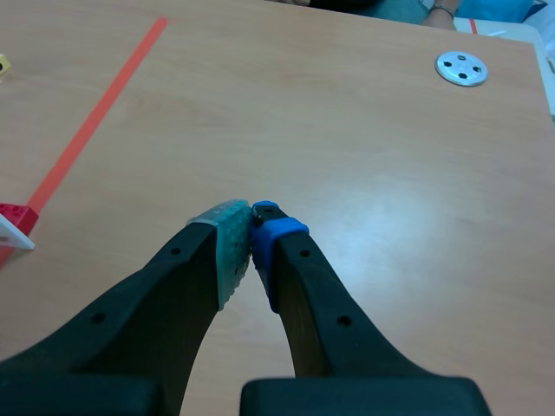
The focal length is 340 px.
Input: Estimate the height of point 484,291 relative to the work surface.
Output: approximately 0 mm
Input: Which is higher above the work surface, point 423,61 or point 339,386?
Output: point 339,386
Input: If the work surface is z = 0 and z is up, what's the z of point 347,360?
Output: approximately 274 mm
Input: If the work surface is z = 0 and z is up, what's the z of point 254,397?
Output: approximately 284 mm
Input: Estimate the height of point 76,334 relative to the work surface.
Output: approximately 272 mm
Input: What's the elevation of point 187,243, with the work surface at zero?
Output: approximately 250 mm
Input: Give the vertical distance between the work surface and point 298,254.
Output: approximately 249 mm
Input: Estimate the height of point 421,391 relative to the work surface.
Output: approximately 286 mm
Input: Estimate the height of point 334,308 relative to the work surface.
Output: approximately 265 mm
